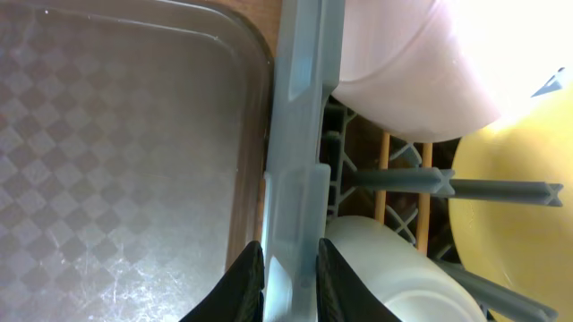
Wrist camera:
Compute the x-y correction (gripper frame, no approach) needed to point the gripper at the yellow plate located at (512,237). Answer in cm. Right by 14 cm, then down by 4 cm.
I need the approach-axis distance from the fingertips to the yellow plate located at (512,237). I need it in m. 0.07 m.
